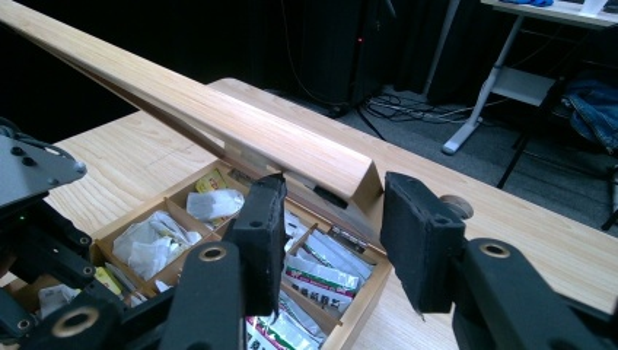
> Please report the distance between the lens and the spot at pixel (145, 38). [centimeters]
116.7 centimeters
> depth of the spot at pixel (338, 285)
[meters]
0.259 meters
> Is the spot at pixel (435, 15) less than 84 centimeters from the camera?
no
